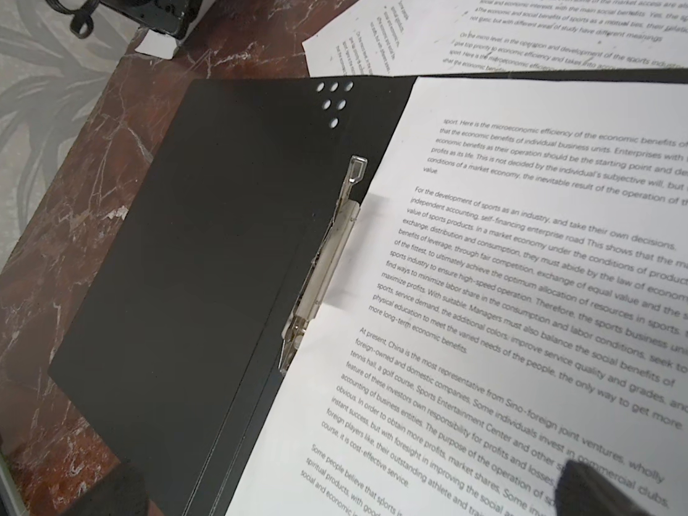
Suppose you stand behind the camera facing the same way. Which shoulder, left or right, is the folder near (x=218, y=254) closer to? Left
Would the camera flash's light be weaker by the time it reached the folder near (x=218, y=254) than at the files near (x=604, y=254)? Yes
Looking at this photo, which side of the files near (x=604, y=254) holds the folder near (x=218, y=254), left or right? Left
